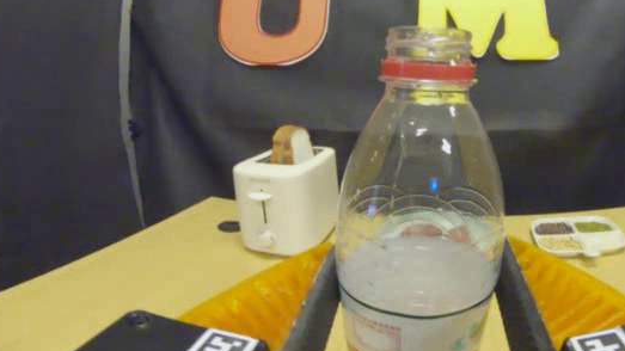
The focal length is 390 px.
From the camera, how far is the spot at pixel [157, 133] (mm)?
962

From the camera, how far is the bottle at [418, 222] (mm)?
105

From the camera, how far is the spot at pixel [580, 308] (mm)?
84

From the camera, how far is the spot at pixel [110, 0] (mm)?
803

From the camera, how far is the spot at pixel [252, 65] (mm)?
850

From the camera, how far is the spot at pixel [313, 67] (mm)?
815

